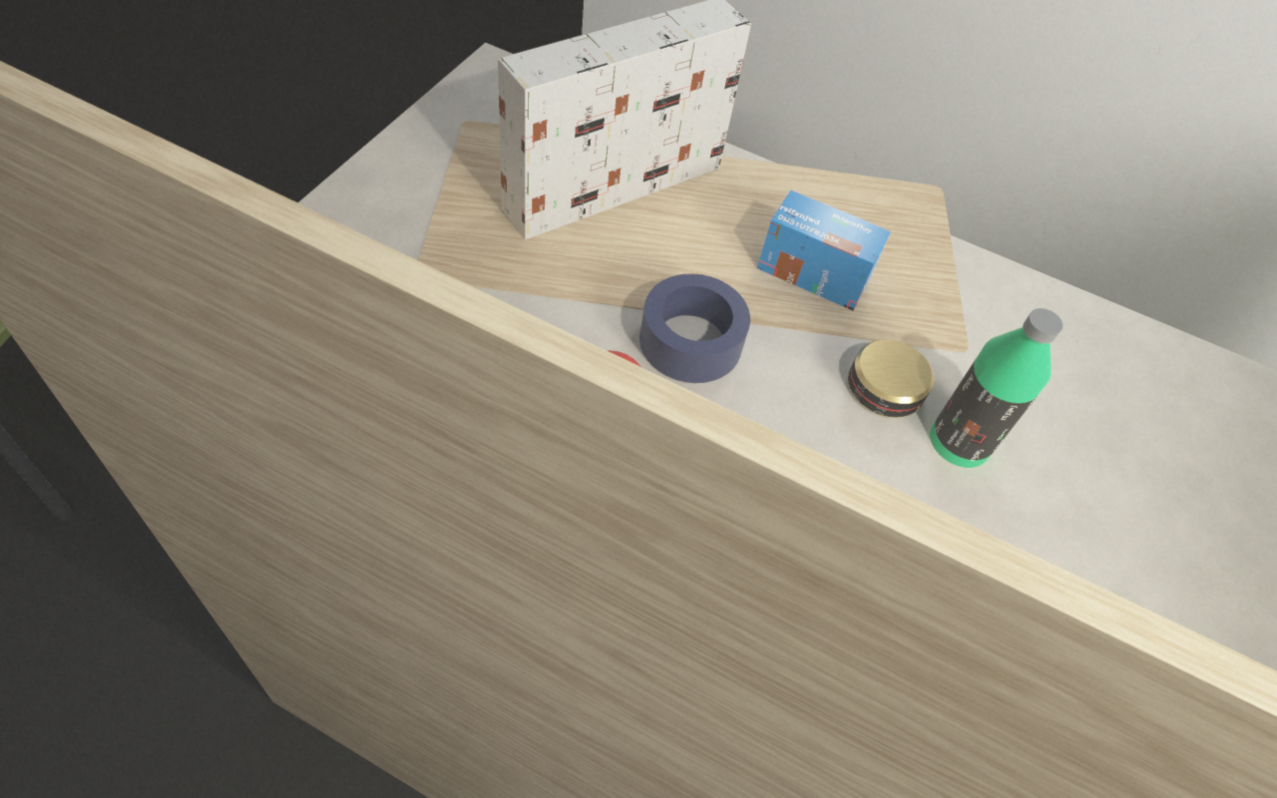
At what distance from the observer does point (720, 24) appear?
0.998 metres

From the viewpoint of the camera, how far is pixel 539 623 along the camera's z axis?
68.8 centimetres

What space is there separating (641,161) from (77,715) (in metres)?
1.390

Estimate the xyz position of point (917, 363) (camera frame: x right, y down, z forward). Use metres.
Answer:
(0.296, -0.038, 0.968)

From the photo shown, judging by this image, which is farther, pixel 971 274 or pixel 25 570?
pixel 25 570

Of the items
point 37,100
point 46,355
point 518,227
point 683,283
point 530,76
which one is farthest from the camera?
point 518,227

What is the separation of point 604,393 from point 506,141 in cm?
64.3

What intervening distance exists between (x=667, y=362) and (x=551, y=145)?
26.5 cm

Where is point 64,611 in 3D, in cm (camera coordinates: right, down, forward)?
(-106.7, 39.6, 169.3)

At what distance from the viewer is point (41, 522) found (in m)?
1.790

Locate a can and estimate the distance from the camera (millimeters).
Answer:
(890,378), 952 millimeters

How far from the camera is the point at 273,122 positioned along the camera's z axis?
2540mm

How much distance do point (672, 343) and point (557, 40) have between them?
227.0 cm

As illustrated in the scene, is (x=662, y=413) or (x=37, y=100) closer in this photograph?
(x=662, y=413)

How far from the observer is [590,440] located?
1.511 feet

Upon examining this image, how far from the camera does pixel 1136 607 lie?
0.383m

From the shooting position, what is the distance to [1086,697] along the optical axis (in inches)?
16.31

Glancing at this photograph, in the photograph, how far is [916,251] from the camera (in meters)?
1.118
